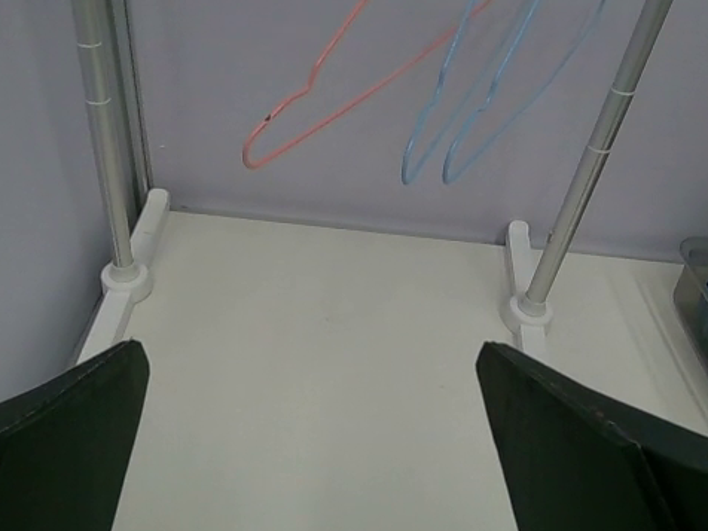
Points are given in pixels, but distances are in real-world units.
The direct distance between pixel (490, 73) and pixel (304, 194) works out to 0.303 meters.
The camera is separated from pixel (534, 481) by 0.116 meters.
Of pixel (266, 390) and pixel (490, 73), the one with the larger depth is pixel (490, 73).
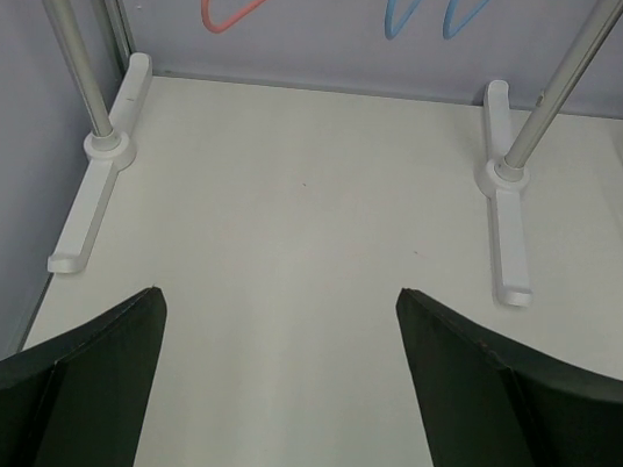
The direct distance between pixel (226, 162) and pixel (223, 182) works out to 0.037 meters.
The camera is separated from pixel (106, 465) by 0.099 meters.
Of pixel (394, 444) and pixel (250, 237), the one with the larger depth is pixel (250, 237).
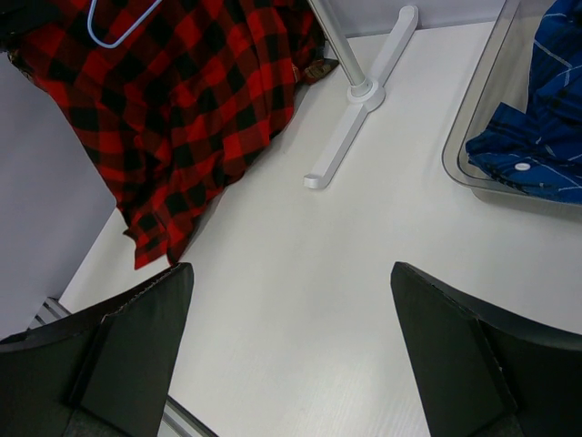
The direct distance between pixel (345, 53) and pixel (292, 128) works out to 0.177 meters.
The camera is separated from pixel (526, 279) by 0.371 meters.
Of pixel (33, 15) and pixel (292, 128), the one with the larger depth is pixel (292, 128).
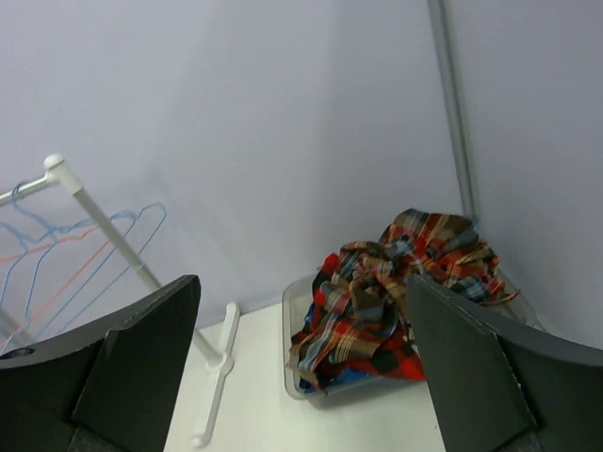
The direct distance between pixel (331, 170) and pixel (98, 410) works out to 0.753 meters.
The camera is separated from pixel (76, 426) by 0.069 meters.
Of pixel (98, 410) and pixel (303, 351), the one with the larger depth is pixel (303, 351).
